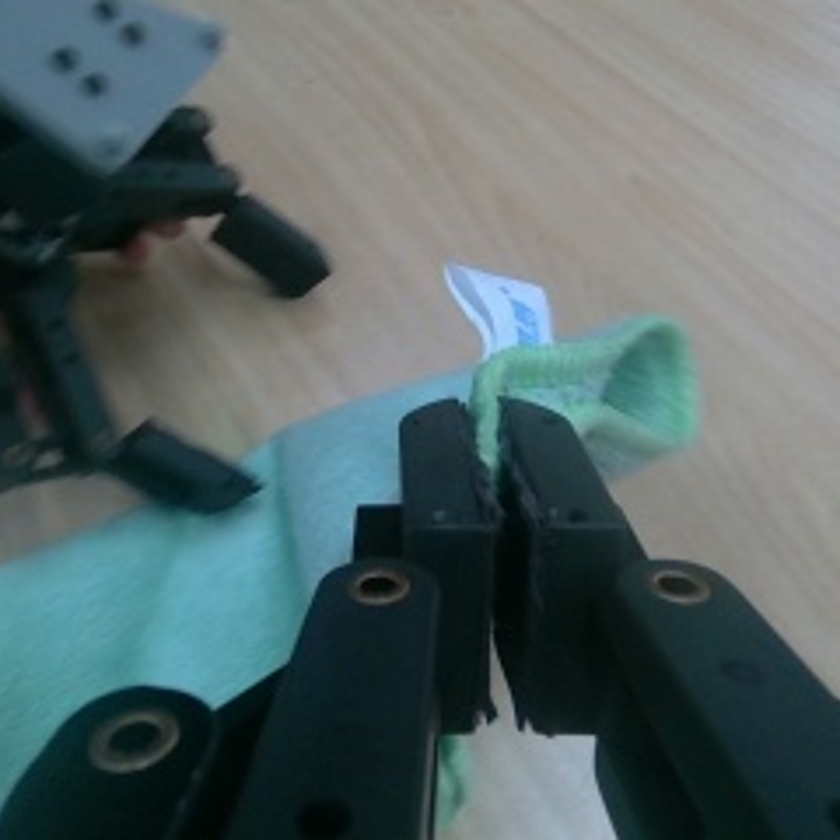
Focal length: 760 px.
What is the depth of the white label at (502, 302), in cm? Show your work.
Physical span ≈ 3.1 cm
Endpoints: (467, 311), (545, 292)
Apparent span = √((545 - 467)² + (311 - 292)²) = 80 px
Distance from the camera = focal length · physical span / apparent span = 760 · 3.1 / 80 = 29.4 cm
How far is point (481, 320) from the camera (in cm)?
28.1
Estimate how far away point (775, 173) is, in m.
0.323
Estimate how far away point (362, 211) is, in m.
0.315
